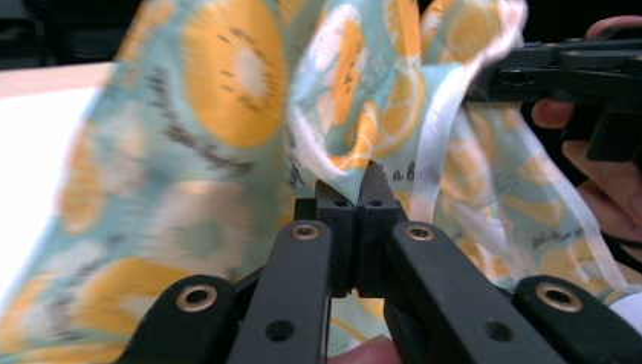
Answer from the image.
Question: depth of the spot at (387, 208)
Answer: Estimated at 8.4 centimeters.

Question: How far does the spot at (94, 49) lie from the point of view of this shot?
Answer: About 85.1 centimeters.

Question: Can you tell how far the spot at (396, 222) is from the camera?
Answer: It's 8.5 centimeters away.

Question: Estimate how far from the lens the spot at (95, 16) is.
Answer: Maybe 92.0 centimeters.

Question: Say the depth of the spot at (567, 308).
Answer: It's about 5.5 centimeters away.

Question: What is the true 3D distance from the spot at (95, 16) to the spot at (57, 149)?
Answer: About 91.8 centimeters.

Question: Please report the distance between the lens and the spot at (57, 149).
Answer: Depth: 24.5 centimeters.

